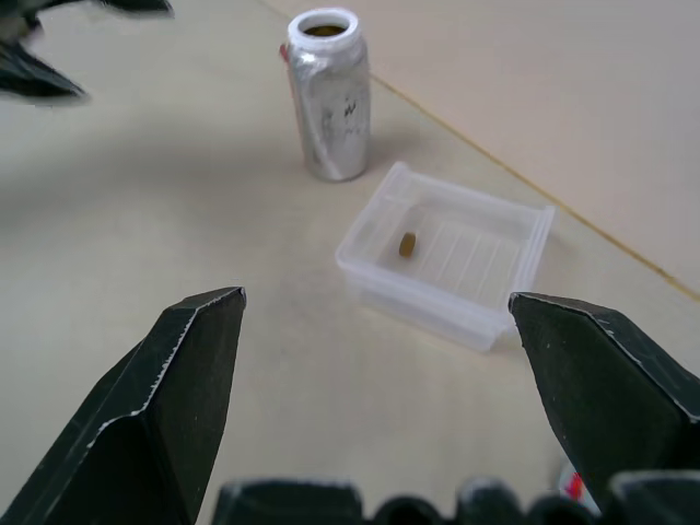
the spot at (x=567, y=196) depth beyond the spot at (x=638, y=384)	23.6 centimeters
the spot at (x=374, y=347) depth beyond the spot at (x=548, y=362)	15.9 centimeters
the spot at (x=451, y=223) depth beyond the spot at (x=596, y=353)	22.0 centimeters
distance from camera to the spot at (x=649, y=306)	24.6 centimeters
